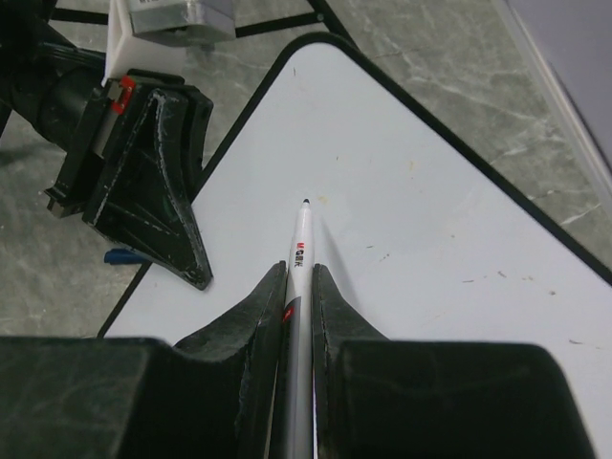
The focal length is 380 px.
**Question:** Which object lies further away from the lens, point (34, 254) or point (247, 425)?
**Answer:** point (34, 254)

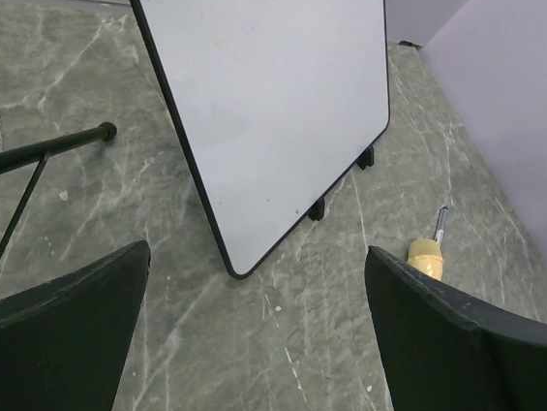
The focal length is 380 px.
**Question:** Which object lies further away from the lens, point (282, 112) or point (185, 83)?
**Answer:** point (282, 112)

